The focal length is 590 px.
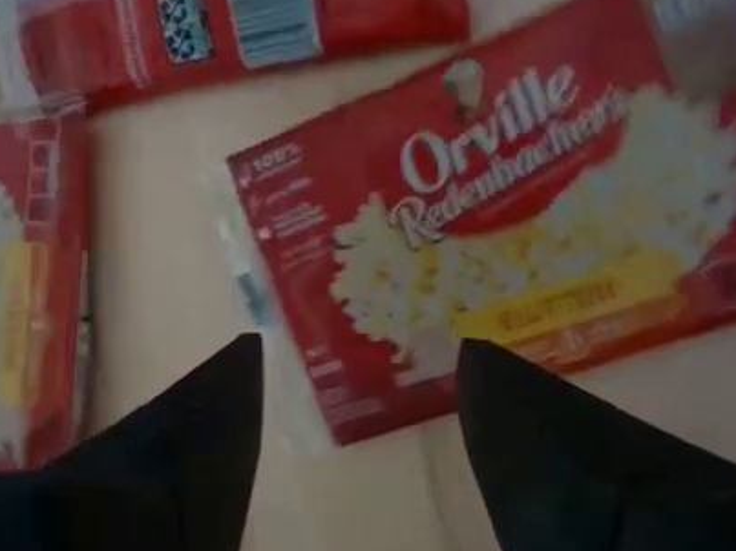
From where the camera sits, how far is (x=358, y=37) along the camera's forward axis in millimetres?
186

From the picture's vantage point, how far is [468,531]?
19.0 cm

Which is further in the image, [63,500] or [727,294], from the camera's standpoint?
[727,294]

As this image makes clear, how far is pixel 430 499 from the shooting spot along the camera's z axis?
7.58 inches

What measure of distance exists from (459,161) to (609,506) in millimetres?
131

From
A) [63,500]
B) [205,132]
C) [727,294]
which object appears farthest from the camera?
[205,132]

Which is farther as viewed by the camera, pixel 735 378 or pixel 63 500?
pixel 735 378

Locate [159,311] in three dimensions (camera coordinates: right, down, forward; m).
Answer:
(-0.076, 0.013, 0.211)

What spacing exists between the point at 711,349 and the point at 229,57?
0.173 meters

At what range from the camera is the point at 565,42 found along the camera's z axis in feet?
0.582

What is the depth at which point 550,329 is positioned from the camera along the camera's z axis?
0.594 feet

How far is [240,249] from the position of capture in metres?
0.205

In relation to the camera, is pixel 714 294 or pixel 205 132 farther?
pixel 205 132

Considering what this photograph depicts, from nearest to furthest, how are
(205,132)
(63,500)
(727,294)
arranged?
(63,500) → (727,294) → (205,132)

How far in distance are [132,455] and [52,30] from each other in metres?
0.199

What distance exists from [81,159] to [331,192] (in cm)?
10.2

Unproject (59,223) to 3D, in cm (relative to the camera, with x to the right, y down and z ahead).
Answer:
(-11.8, -2.0, 21.6)

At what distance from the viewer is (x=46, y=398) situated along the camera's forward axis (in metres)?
0.216

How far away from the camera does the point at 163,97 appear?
0.211 m

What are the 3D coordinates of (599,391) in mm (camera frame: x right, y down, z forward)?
(69, 35, 184)

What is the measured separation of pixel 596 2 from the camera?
175mm

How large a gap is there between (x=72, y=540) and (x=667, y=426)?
182 mm

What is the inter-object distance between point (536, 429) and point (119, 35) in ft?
0.626
